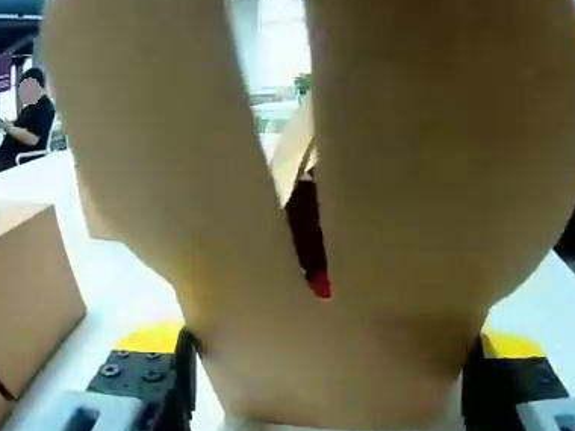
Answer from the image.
| the point at 267,62 depth (centimetres) | 435.7 |
| lens-to-point at 106,271 distance (centimetres) | 24.6 |
| more distant: the point at 183,239 or the point at 56,236 | point at 56,236 |
| distance camera to the point at 270,291 (centimetres) | 7.3 |
| the point at 209,268 z-depth (centimetres) | 7.2 |
| the point at 106,271 to the point at 183,239 straight line (centimetres) | 22.9 |
| the point at 270,291 → the point at 56,236 length (centimetres) | 17.2 |
